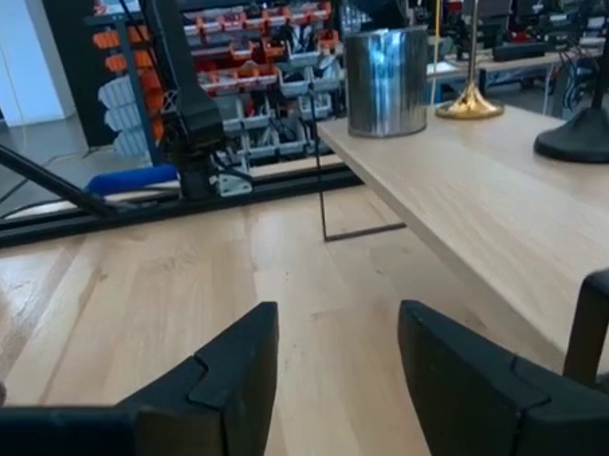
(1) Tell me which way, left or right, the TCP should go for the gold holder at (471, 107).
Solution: Right.
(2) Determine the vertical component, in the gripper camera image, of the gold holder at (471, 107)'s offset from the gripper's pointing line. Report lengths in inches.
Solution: 1.3 in up.
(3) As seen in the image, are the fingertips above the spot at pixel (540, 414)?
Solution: Yes.
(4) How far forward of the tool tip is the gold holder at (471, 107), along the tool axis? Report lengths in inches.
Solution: 14.2 in.
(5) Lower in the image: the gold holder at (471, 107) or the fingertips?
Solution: The fingertips.
